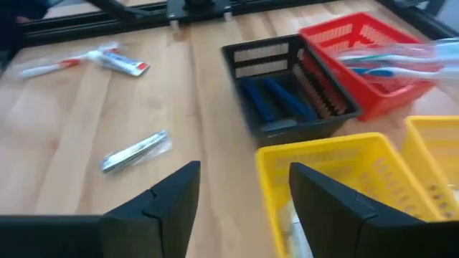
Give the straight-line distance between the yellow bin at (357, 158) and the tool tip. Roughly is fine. Approximately 6 inches
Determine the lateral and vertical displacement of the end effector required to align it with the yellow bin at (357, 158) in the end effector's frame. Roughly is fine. 4 inches right, then 2 inches down
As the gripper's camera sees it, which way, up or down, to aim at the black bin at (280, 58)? Up
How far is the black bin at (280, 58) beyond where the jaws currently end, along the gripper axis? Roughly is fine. Approximately 10 inches
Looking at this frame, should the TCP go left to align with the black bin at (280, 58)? No
